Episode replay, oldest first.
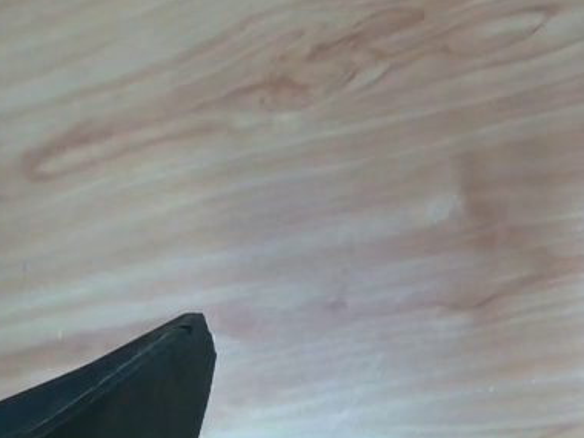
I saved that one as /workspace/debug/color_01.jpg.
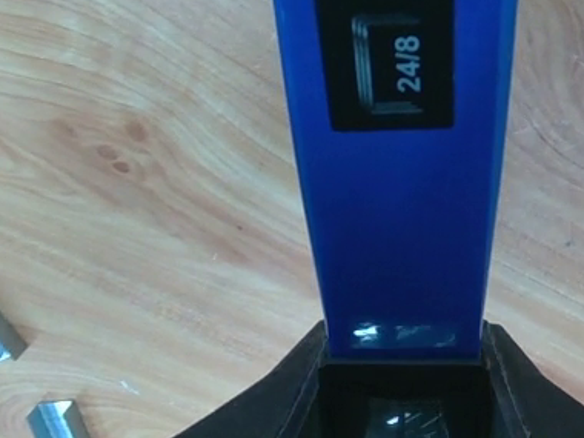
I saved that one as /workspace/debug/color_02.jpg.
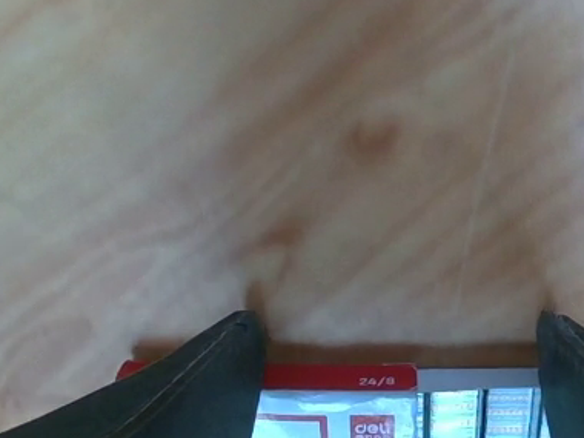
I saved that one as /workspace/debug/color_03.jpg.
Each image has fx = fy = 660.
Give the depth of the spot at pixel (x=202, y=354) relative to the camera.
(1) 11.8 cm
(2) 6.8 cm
1
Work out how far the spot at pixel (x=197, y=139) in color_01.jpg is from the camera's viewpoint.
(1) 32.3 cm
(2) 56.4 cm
1
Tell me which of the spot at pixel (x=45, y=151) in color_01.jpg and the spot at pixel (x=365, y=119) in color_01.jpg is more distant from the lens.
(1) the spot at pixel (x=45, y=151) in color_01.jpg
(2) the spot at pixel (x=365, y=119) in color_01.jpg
1
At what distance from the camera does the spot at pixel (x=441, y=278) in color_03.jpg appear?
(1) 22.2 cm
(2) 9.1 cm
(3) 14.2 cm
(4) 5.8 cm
3
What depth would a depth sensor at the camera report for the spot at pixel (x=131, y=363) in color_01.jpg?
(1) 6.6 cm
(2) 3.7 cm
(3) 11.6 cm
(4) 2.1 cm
3
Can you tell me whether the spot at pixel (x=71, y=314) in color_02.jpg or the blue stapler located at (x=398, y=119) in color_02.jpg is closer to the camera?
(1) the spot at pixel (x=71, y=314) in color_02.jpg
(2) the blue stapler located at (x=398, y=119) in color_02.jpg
2
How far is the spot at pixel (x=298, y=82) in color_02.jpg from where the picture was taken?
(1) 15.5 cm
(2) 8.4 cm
2
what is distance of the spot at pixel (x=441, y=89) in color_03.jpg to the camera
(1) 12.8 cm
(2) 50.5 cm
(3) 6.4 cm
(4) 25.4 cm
1
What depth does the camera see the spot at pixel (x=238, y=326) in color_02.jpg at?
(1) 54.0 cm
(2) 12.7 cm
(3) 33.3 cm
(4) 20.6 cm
4
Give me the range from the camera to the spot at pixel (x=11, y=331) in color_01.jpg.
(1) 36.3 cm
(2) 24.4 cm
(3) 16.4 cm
1
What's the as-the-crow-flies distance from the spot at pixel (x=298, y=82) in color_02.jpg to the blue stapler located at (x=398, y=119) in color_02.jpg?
1.3 cm
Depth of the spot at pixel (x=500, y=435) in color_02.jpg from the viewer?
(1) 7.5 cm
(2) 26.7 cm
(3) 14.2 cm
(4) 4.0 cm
1
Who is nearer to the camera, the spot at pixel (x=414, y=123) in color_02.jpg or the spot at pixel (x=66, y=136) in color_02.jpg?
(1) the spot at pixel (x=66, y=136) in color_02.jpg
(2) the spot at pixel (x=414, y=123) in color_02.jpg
2
